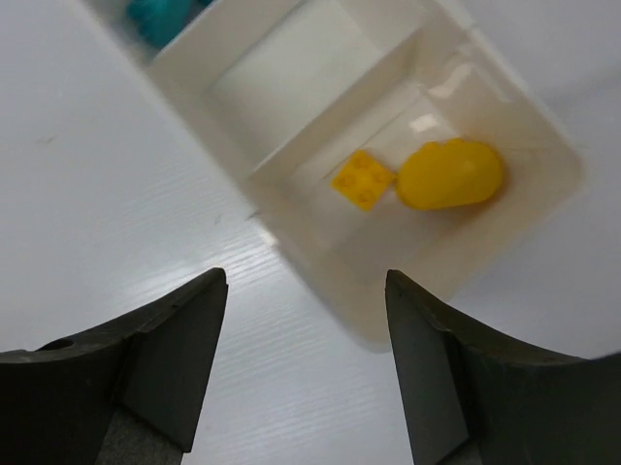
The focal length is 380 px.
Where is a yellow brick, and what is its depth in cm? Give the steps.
Location: (363, 179)
Edge pixels: (347, 199), (377, 162)
Apparent size = √((377 - 347)² + (199 - 162)²) = 48 px
Real size ≈ 3.2 cm
Depth = focal length × real size / apparent size = 380 × 3.2 / 48 = 25.3 cm
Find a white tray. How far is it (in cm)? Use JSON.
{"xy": [283, 86], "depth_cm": 27.6}
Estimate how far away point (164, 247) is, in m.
0.29
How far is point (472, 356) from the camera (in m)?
0.07
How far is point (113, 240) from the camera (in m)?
0.29
